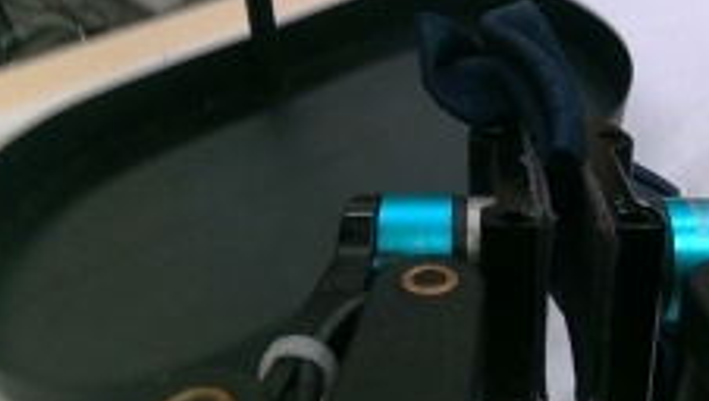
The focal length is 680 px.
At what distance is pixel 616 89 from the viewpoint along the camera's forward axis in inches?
12.20

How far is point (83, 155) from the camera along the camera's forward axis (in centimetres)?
32.6

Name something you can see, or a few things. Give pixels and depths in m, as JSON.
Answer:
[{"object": "dark blue cloth", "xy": [519, 79], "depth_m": 0.110}, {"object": "tray", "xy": [221, 189], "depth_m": 0.315}]

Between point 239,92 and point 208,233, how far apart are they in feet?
0.286

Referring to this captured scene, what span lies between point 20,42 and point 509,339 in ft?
5.597

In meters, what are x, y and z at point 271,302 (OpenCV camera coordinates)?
(-0.030, 0.038, 0.271)

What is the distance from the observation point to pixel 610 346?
3.15 inches

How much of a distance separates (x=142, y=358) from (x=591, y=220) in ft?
0.693

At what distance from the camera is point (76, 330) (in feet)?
0.896

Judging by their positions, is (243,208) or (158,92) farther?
(158,92)

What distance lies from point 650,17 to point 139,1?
57.68 inches

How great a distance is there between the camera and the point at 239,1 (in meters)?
0.440

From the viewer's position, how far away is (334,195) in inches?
12.05

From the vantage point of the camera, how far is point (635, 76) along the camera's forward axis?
0.342 metres

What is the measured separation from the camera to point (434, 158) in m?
0.315

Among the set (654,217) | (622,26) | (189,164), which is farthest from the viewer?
(622,26)

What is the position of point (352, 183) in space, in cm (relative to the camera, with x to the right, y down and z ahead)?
(0.0, -0.8, 31.0)

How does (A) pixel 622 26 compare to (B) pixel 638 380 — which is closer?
(B) pixel 638 380
